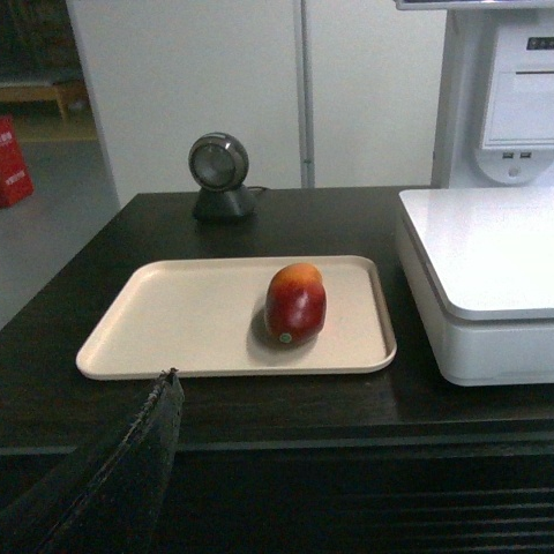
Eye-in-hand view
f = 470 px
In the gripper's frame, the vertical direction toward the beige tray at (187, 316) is down.
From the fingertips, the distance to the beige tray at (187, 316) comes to 0.44m.
